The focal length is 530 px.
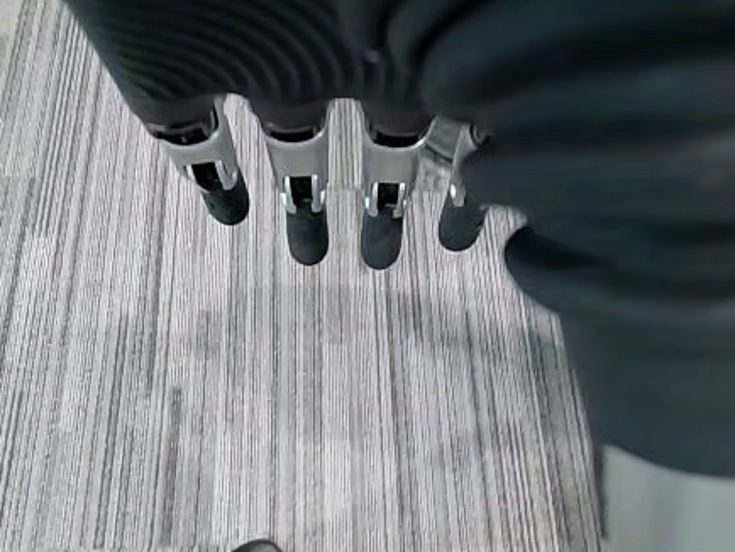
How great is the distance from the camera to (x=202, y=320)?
0.566 metres

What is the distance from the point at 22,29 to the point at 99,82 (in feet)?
0.401

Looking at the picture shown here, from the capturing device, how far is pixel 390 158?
0.136 metres

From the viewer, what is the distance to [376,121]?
0.117 m

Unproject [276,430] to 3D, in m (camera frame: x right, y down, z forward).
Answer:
(-0.094, 0.159, 0.527)

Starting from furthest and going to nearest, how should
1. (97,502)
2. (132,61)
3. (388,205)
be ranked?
(97,502) → (388,205) → (132,61)

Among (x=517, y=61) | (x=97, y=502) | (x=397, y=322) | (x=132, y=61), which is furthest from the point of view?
(x=397, y=322)

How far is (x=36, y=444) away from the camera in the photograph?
489 millimetres

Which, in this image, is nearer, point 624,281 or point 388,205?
point 624,281

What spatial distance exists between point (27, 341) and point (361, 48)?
22.85 inches

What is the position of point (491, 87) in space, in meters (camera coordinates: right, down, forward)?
(0.013, -0.020, 0.061)

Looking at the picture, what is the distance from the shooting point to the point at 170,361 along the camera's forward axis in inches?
21.33

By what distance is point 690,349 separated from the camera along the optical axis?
6.5cm

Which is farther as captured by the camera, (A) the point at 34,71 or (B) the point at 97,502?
(A) the point at 34,71

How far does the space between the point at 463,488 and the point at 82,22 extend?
0.532 m

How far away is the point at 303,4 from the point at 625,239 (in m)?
0.047

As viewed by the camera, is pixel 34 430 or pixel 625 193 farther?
pixel 34 430

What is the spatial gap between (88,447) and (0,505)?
8.7cm

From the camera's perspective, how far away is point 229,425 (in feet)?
1.714

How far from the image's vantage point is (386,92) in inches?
3.41

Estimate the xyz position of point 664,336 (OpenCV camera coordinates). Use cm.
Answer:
(3.6, 0.7, 6.5)

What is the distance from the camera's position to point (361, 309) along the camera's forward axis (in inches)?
23.56

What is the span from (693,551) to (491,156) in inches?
3.74
